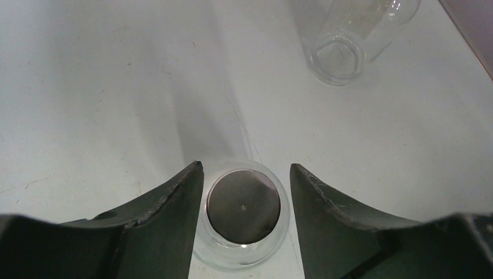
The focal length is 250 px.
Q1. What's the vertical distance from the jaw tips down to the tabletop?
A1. The fingertips are 20 centimetres off the tabletop.

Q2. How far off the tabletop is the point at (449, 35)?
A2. Measured up from the tabletop, the point at (449, 35) is at 0 centimetres.

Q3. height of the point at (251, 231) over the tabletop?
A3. The point at (251, 231) is 23 centimetres above the tabletop.

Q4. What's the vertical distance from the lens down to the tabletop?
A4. The lens's height over the tabletop is 34 centimetres.

